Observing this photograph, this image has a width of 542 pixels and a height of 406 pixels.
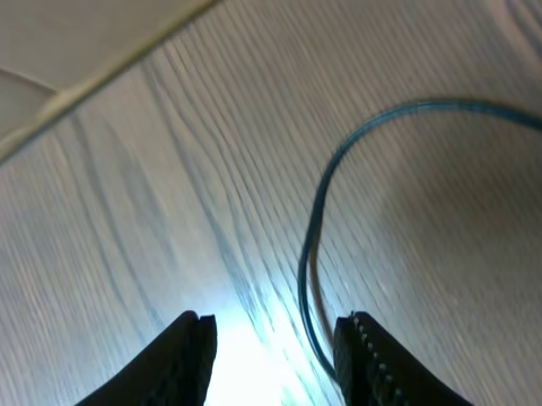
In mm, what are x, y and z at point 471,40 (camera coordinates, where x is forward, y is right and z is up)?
(187, 104, 85)

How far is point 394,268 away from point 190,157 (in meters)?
0.14

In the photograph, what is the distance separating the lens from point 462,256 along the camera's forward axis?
18.1 centimetres

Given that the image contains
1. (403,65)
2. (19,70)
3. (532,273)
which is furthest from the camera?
(19,70)

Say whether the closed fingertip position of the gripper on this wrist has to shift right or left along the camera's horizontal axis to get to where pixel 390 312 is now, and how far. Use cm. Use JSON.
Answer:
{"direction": "right", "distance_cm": 6.2}

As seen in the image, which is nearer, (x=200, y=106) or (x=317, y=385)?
(x=317, y=385)

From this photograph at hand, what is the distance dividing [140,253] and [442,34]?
22.1 cm

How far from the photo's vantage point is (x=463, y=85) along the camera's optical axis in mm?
187

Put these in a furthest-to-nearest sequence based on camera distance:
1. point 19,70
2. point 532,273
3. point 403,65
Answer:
point 19,70, point 403,65, point 532,273

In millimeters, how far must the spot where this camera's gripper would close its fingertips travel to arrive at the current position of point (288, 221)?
119

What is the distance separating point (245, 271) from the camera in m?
0.22

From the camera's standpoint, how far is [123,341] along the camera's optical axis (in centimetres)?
24.2

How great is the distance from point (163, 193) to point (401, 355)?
20.1cm

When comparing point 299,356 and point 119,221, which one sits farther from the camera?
point 119,221

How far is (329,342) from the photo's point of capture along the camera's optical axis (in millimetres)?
199

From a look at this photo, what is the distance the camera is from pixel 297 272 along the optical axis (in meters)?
0.21

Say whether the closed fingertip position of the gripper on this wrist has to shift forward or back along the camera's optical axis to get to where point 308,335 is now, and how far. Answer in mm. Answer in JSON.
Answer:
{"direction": "forward", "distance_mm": 107}

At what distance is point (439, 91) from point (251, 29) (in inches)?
4.67

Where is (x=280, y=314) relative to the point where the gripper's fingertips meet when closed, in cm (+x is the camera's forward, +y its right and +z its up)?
(11.4, 0.5, -3.0)

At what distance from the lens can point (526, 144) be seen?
17.6 centimetres

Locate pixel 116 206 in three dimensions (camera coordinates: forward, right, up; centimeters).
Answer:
(25.1, -10.5, -0.3)

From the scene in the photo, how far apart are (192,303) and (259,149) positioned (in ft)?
0.34

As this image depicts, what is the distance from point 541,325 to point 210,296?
0.567ft

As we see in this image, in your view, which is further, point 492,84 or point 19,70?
point 19,70

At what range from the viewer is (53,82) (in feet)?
0.81

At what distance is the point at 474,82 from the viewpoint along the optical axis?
18.5cm

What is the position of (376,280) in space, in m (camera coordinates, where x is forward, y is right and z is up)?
(0.194, 0.056, -0.041)
